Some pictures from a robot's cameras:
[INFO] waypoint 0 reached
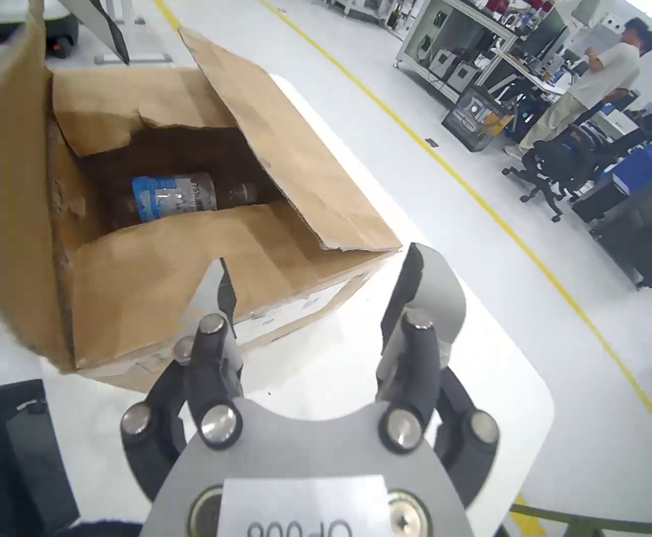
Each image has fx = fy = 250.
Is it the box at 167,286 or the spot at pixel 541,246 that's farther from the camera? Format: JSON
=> {"value": "spot at pixel 541,246"}
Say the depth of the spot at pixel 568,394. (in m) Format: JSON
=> {"value_m": 1.186}
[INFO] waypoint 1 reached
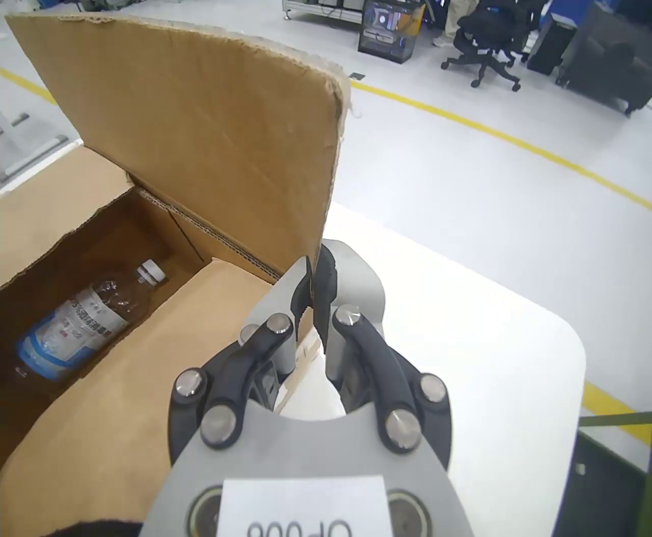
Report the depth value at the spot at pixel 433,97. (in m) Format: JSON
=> {"value_m": 1.779}
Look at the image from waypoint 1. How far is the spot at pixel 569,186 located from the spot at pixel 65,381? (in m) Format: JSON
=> {"value_m": 2.172}
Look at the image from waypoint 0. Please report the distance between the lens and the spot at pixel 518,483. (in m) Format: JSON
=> {"value_m": 0.294}
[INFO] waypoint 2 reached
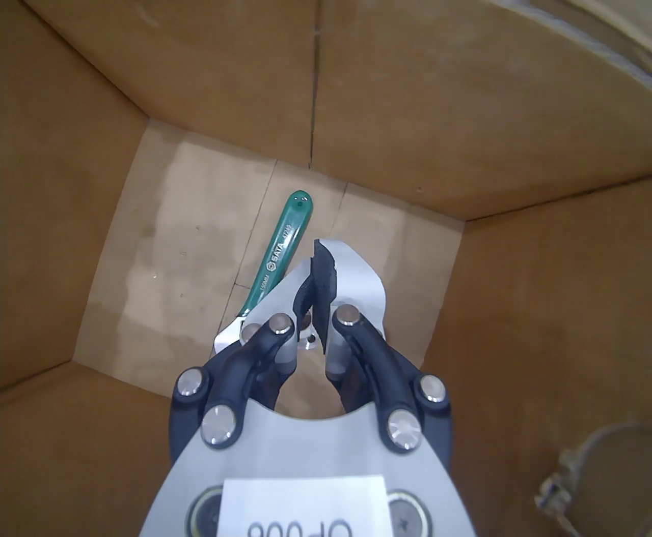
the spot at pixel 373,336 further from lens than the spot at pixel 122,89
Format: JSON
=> {"value": false}
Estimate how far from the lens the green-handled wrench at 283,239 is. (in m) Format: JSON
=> {"value_m": 0.191}
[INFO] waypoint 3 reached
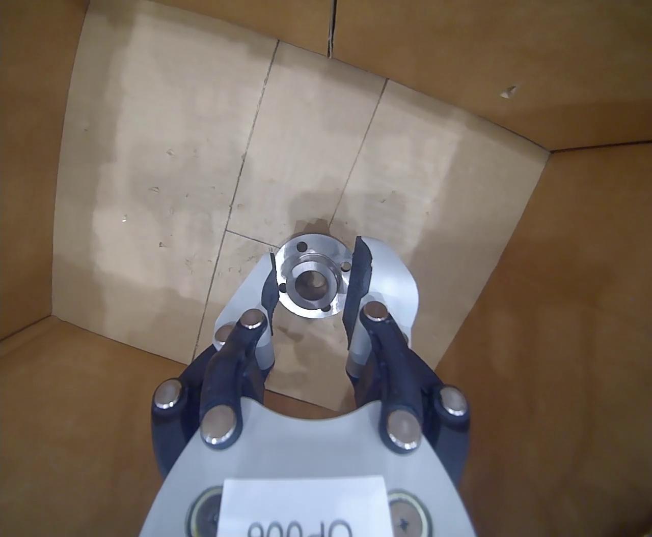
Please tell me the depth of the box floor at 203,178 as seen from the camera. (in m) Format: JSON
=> {"value_m": 0.147}
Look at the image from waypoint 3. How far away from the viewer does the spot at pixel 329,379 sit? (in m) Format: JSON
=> {"value_m": 0.184}
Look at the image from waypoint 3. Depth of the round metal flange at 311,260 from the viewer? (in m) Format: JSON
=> {"value_m": 0.130}
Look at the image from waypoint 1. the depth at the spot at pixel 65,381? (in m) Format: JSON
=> {"value_m": 0.256}
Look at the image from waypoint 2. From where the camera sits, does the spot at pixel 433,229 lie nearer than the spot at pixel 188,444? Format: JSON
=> {"value": false}
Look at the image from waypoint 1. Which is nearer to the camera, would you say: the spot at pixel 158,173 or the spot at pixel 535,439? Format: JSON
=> {"value": "spot at pixel 158,173"}
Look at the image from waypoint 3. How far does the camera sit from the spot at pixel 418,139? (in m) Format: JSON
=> {"value_m": 0.139}
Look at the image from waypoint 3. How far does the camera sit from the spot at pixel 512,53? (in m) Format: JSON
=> {"value_m": 0.078}
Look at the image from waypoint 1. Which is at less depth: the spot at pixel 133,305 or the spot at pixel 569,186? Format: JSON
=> {"value": "spot at pixel 133,305"}
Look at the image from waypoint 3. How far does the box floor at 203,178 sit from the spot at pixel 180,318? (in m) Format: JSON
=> {"value_m": 0.098}
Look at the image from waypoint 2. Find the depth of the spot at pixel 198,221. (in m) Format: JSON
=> {"value_m": 0.201}
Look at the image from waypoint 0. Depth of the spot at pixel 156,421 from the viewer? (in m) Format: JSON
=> {"value_m": 0.067}
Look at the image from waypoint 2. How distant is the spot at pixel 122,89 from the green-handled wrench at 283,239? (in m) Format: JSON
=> {"value_m": 0.159}
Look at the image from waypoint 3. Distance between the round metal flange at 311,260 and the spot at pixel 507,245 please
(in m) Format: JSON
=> {"value_m": 0.129}
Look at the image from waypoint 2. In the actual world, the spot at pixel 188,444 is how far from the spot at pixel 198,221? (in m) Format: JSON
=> {"value_m": 0.178}
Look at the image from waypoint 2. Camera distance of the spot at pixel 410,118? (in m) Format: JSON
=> {"value_m": 0.114}
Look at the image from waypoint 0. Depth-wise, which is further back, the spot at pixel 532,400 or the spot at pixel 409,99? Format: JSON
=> {"value": "spot at pixel 409,99"}
